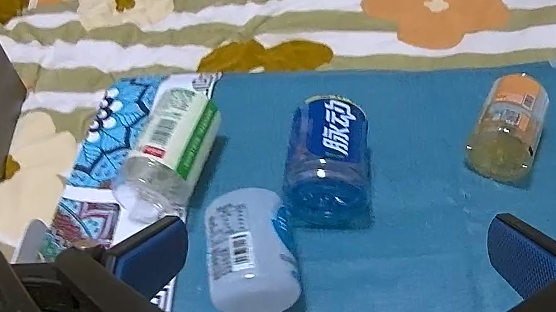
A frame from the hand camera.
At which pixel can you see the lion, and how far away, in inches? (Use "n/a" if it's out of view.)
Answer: n/a
